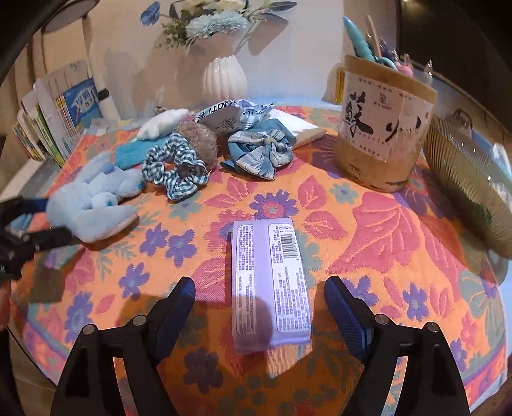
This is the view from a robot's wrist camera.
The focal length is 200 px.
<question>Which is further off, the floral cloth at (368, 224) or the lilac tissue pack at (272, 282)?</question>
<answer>The more distant is the floral cloth.</answer>
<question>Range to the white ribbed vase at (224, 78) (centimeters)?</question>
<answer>The white ribbed vase at (224, 78) sits about 28.1 cm away.</answer>
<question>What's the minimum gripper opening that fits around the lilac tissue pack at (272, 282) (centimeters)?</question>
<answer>Somewhere near 3.9 cm.</answer>
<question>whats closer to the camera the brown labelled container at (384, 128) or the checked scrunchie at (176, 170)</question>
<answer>The brown labelled container, it seems.</answer>
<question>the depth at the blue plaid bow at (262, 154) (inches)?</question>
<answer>It's roughly 7.3 in from the lens.</answer>
